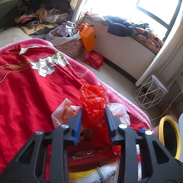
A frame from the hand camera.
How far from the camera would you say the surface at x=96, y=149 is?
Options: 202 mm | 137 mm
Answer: 137 mm
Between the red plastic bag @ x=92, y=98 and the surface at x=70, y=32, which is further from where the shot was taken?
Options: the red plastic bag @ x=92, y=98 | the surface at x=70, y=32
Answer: the surface at x=70, y=32
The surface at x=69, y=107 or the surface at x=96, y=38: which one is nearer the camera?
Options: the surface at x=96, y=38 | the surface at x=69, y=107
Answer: the surface at x=69, y=107
